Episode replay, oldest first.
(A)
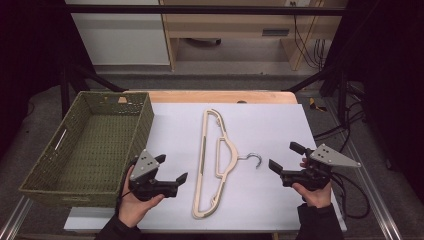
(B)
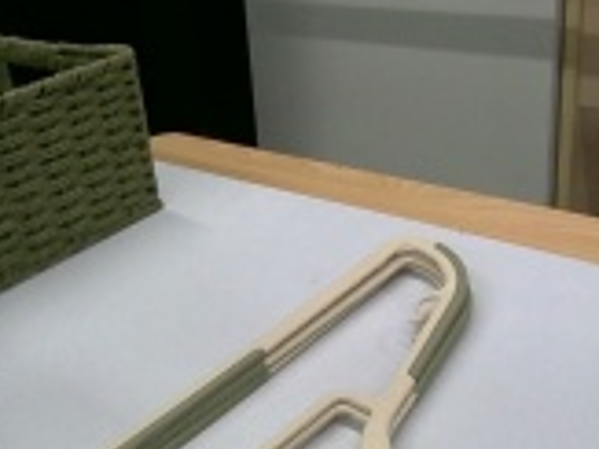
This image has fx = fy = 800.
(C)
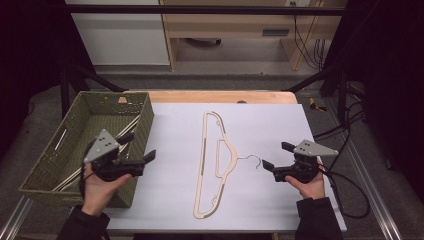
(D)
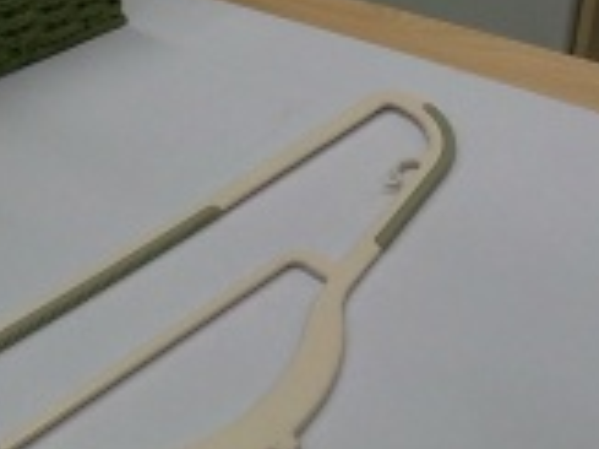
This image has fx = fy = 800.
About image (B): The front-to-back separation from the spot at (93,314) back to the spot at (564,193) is 113.4 centimetres.
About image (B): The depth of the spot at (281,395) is 39.2 centimetres.
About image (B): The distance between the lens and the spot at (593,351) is 39.6 centimetres.
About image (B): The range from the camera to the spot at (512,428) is 35.2 centimetres.
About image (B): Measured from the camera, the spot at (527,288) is 45.3 centimetres away.
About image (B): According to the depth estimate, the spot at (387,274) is 47.6 centimetres from the camera.
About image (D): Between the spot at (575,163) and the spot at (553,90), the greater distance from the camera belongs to the spot at (553,90).
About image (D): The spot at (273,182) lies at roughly 38.3 centimetres from the camera.
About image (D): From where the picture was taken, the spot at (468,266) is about 32.5 centimetres away.
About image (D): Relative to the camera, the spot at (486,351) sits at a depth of 28.6 centimetres.
